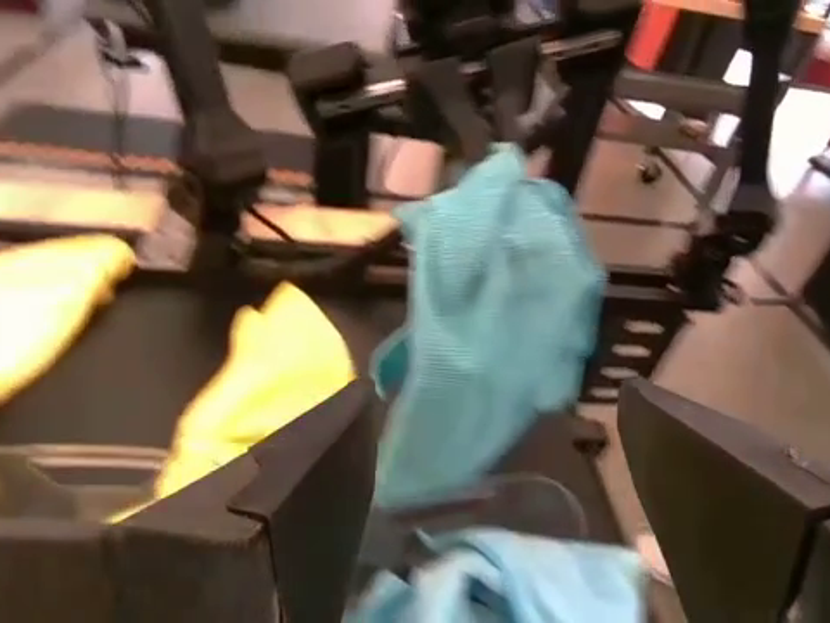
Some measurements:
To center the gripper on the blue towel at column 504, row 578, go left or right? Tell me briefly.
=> For the blue towel at column 504, row 578, it's right.
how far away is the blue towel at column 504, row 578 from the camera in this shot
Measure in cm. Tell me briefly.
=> Roughly 29.6 cm.
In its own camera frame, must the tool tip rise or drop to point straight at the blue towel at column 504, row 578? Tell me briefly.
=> Should be down.
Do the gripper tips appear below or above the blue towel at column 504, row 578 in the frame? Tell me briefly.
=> In the frame, the gripper tips are above the blue towel at column 504, row 578.
